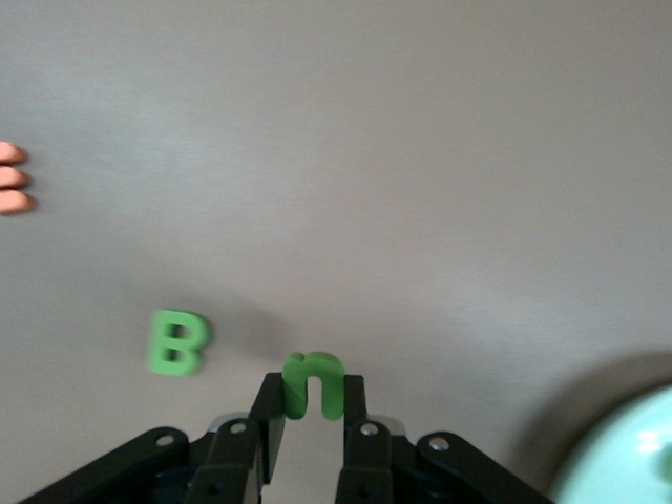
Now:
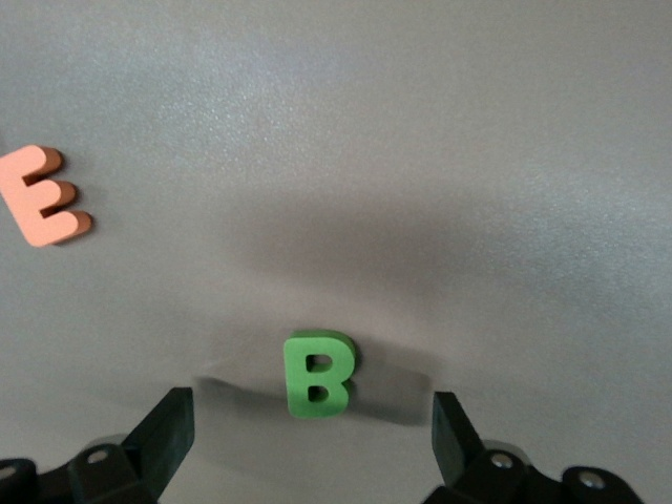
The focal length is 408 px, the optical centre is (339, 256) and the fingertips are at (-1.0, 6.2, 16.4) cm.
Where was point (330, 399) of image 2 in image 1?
[184, 361]
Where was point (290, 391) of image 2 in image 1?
[154, 351]
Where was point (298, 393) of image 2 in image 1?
[161, 353]
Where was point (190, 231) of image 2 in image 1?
[107, 223]
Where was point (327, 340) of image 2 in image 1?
[187, 315]
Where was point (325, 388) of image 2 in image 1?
[182, 352]
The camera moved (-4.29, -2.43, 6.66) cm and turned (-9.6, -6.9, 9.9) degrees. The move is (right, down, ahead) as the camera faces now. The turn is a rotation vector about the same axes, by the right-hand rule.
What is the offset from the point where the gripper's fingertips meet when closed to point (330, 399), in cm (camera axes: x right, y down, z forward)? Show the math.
Same point in image 1: (184, 361)
Lens distortion: small
Corrected for the turn = (184, 361) rotated by (9.6, 6.9, -9.9) degrees = (255, 308)
Shift in y = 308 − 399 = -91 px
Pixels from centre = 308 − 256 = 52 px
Depth = (focal length × move down − pixels from centre × move ahead) / shift = (408 × (-2.43) − 52 × 6.66) / (-91) = (-991.44 − 346.32) / (-91) = -1337.76 / (-91) = 14.7 cm
Right of the camera = (x − centre x) × depth / focal length = (330 − 339) × 14.7 / 408 = -0.3 cm
Down from the camera = (y − centre y) × depth / focal length = (399 − 256) × 14.7 / 408 = 5.2 cm
Offset = (right, down, depth) − fingertips = (-0.3, 5.2, 14.7) − (-1.0, 6.2, 16.4) = (0.7, -1.0, -1.7) cm
If I closed now, would that point be between the fingertips? maybe
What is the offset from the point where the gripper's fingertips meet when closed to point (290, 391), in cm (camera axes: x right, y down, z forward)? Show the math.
Same point in image 1: (154, 351)
Lens distortion: small
Corrected for the turn = (154, 351) rotated by (9.6, 6.9, -9.9) degrees = (226, 303)
Shift in y = 303 − 391 = -88 px
Pixels from centre = 303 − 256 = 47 px
Depth = (focal length × move down − pixels from centre × move ahead) / shift = (408 × (-2.43) − 47 × 6.66) / (-88) = (-991.44 − 313.02) / (-88) = -1304.46 / (-88) = 14.8 cm
Right of the camera = (x − centre x) × depth / focal length = (290 − 339) × 14.8 / 408 = -1.8 cm
Down from the camera = (y − centre y) × depth / focal length = (391 − 256) × 14.8 / 408 = 4.9 cm
Offset = (right, down, depth) − fingertips = (-1.8, 4.9, 14.8) − (-1.0, 6.2, 16.4) = (-0.8, -1.3, -1.6) cm
If I closed now, would that point be between the fingertips? maybe
